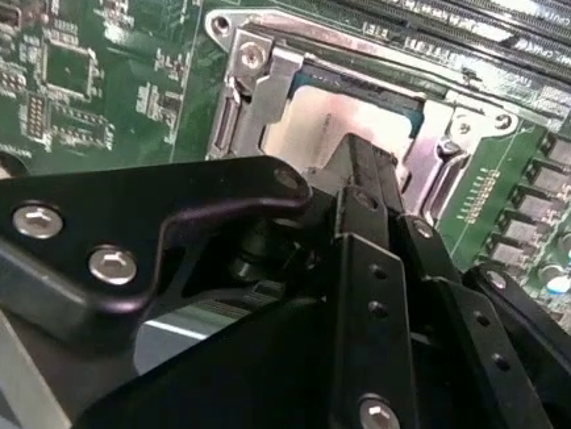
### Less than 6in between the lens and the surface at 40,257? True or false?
True

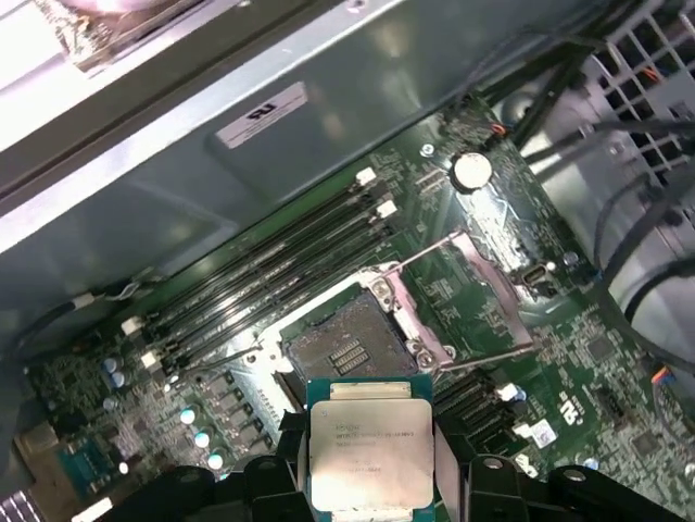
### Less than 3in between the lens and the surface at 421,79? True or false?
False

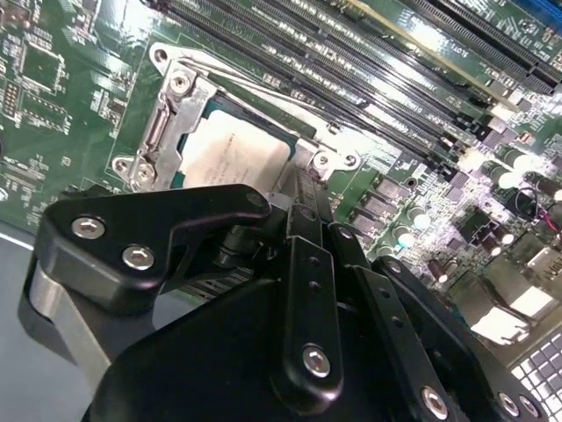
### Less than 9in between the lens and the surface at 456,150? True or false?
True

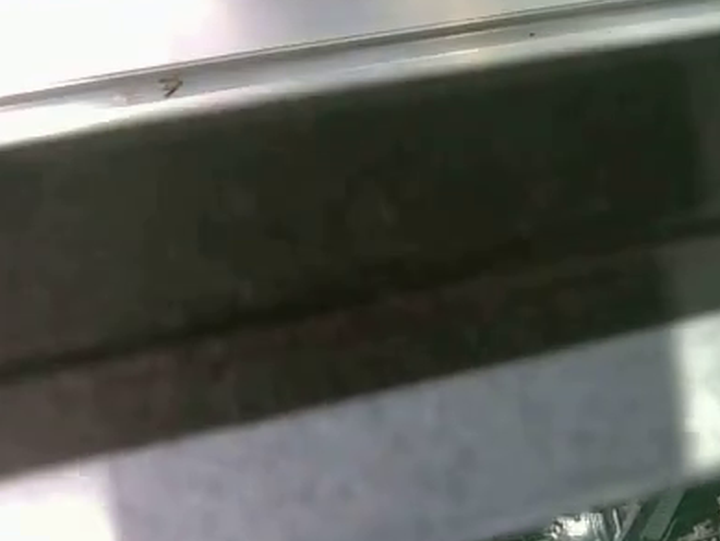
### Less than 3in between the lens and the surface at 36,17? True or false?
False

